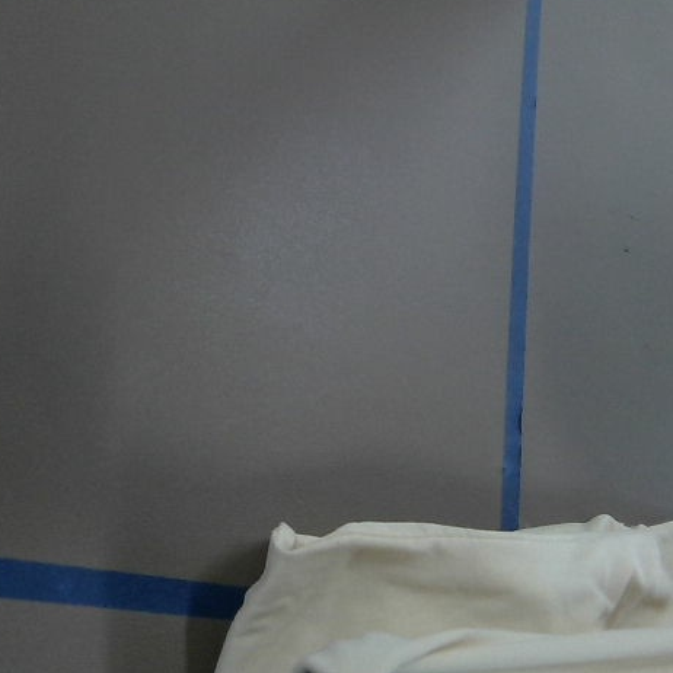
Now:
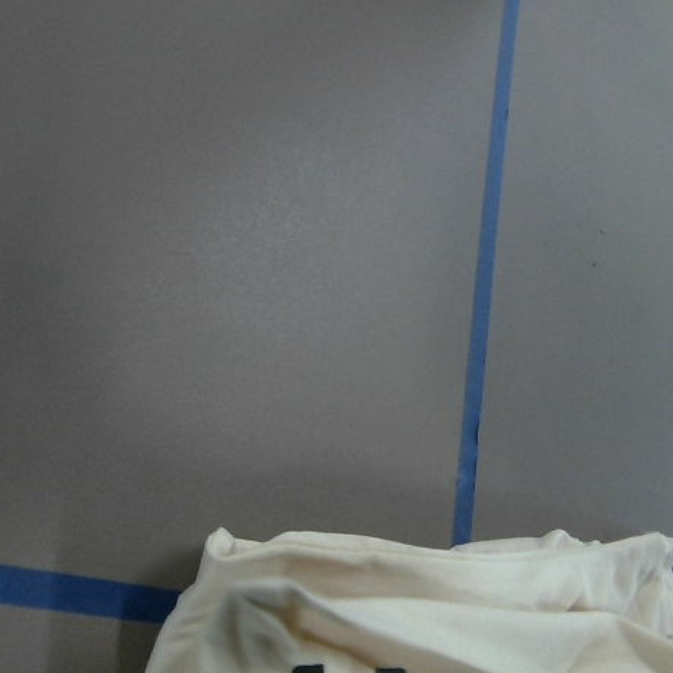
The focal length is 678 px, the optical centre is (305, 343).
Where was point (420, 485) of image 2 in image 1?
[468, 476]
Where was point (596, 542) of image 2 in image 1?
[641, 526]
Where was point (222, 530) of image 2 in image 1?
[283, 526]
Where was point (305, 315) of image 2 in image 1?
[348, 310]
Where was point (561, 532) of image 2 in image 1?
[606, 517]
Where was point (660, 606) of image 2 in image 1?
out of view
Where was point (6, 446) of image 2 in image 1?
[69, 449]
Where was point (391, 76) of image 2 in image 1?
[419, 70]
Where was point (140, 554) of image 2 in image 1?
[202, 552]
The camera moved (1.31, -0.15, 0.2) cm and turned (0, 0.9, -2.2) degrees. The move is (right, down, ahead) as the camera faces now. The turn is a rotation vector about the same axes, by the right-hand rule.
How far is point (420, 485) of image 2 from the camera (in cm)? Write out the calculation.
Match in image 1: (468, 476)
Lens distortion: small
Without the rotation = (468, 476) rotated by (0, -0.9, 2.2) degrees = (452, 481)
Parallax in x = 452 - 420 = 32 px
Pixels from centre = 452 - 305 = 147 px
Depth = (focal length * move right - pixels from centre * move ahead) / parallax = (678 * 1.31 - 147 * 0.2) / 32 = (888.18 - 29.4) / 32 = 858.78 / 32 = 26.8 cm
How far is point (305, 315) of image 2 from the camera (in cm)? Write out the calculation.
Match in image 1: (348, 310)
Lens distortion: small
Without the rotation = (348, 310) rotated by (0, -0.9, 2.2) degrees = (339, 311)
Parallax in x = 339 - 305 = 34 px
Pixels from centre = 339 - 305 = 34 px
Depth = (focal length * move right - pixels from centre * move ahead) / parallax = (678 * 1.31 - 34 * 0.2) / 34 = (888.18 - 6.8) / 34 = 881.38 / 34 = 25.9 cm
